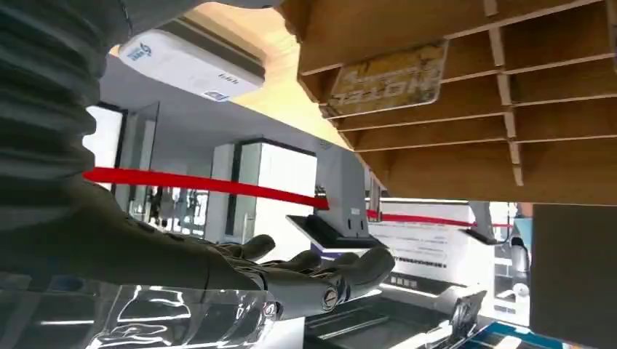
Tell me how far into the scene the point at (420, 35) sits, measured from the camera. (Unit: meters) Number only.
0.142
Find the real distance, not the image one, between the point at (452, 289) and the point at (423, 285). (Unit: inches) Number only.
26.4
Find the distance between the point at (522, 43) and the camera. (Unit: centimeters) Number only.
13.7
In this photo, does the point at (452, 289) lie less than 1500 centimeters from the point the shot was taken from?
yes
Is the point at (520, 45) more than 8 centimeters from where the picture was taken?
yes
